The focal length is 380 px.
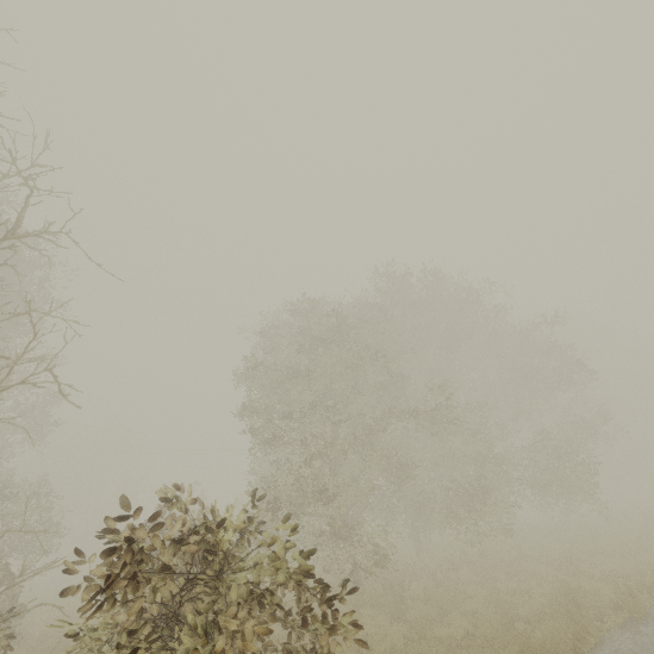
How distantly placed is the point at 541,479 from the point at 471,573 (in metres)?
6.61

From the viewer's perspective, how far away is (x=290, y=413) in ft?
41.4

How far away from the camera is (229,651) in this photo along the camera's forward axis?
3.28m

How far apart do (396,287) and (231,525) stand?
1763 centimetres

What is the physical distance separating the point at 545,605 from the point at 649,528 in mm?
12241

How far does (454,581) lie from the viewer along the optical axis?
12456mm

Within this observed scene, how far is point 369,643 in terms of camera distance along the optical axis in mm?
8347

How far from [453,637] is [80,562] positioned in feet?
25.8

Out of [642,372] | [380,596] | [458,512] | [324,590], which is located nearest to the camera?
[324,590]

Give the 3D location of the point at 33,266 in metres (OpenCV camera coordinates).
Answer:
(-14.02, -2.83, 18.34)

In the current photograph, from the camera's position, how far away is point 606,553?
516 inches

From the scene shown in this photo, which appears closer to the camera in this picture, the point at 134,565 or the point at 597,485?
the point at 134,565

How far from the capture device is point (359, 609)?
1096 centimetres

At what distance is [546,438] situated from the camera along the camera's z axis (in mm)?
17122

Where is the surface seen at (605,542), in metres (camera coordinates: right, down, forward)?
(11.23, 8.74, 15.04)

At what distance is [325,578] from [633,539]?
40.6ft

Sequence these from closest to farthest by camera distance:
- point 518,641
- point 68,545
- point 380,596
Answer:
1. point 518,641
2. point 380,596
3. point 68,545

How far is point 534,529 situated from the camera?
18.9 m

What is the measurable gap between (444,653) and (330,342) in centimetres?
895

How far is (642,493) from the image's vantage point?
3160 cm

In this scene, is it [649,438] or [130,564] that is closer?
[130,564]

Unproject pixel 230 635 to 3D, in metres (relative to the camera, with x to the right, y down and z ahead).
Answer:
(-0.87, 2.78, 3.31)

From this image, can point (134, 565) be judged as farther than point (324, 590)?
No
